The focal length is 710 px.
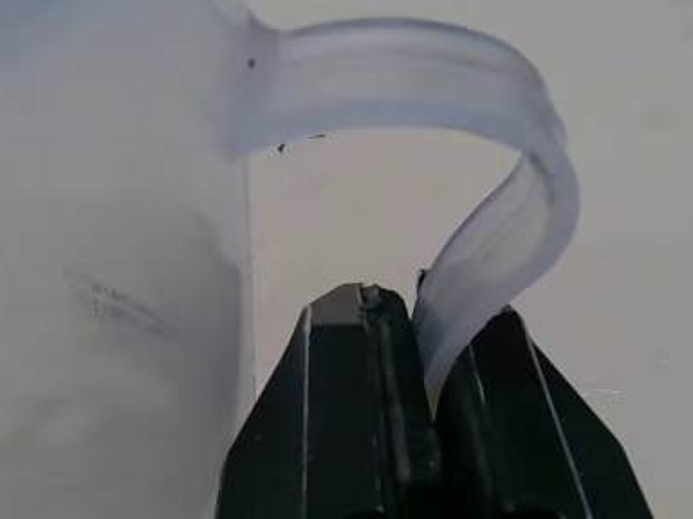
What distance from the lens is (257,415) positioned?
62mm

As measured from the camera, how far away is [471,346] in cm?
6.7

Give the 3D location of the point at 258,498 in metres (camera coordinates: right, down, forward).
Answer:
(-0.007, 0.019, 0.056)

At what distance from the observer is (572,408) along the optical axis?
62 millimetres

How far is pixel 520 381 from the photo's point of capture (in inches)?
2.52

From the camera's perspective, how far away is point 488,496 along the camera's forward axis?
5.7cm

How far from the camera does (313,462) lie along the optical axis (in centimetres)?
5.7

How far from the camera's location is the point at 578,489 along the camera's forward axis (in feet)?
0.186

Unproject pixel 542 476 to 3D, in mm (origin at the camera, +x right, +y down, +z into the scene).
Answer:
(16, 18, 57)

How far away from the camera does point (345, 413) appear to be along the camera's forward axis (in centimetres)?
6.1

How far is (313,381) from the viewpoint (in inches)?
2.53
